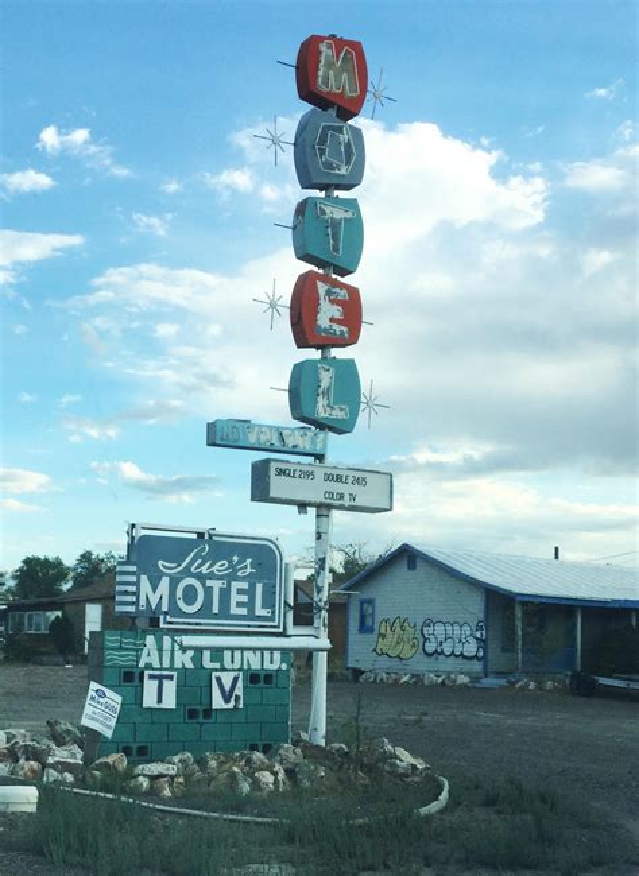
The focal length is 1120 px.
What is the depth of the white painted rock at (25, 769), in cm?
1255.1
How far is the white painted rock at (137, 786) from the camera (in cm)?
1201.6
